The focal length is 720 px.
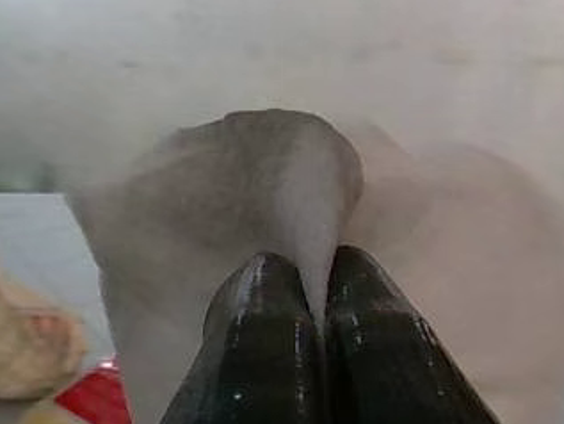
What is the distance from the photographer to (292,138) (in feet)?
0.36

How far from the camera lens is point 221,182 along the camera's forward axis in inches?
4.62

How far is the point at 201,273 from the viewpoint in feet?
0.39

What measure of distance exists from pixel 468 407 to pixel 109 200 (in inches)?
3.38

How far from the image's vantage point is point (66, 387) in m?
0.43

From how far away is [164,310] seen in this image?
12.4cm

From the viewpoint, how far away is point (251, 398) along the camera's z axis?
63 millimetres

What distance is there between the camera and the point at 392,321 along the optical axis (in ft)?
0.24

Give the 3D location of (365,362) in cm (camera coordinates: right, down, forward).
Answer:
(0.8, 1.4, 6.9)

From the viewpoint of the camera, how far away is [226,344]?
0.07 meters

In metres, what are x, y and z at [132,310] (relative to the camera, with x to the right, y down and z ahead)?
(-0.027, 0.018, 0.128)

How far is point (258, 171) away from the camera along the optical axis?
0.11 m

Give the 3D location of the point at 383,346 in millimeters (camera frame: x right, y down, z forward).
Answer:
(10, 13, 70)
